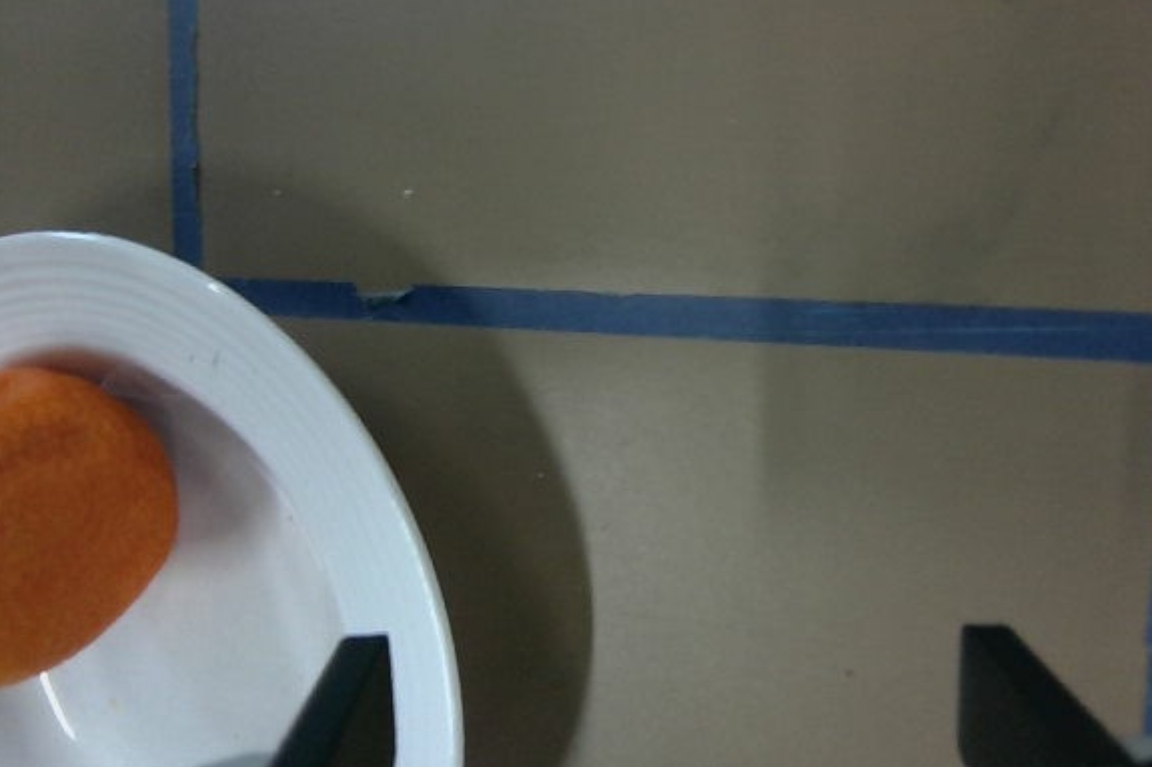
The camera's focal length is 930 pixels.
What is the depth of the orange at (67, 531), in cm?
22.4
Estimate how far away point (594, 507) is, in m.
0.224
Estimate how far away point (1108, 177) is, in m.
0.183
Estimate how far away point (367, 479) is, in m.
0.206
